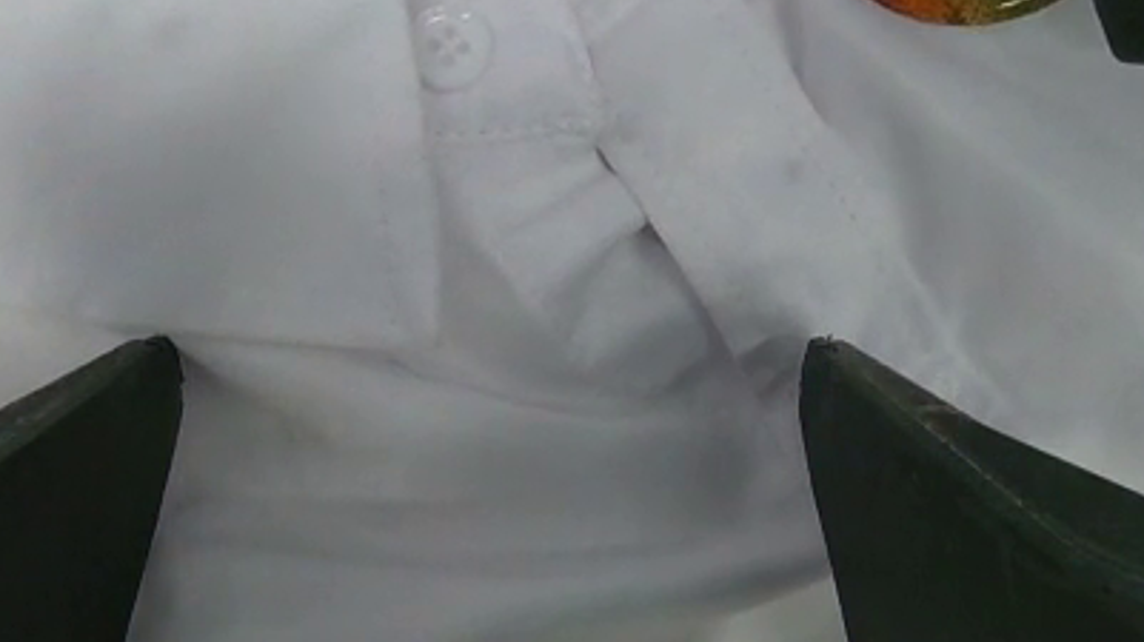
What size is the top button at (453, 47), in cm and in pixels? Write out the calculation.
True size ≈ 1.1 cm
Opposite edges: (453, 7), (453, 89)
Size in pixels = 89 - 7 = 82 px
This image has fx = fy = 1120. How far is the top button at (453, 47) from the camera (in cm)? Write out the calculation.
Depth = focal length * true size / size in pixels = 1120 * 1.1 / 82 = 15.0 cm
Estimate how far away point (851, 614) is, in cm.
13.0
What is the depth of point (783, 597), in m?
0.149
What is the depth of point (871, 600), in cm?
12.2
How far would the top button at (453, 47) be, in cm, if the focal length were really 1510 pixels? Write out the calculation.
Depth = focal length * true size / size in pixels = 1510 * 1.1 / 82 = 20.3 cm
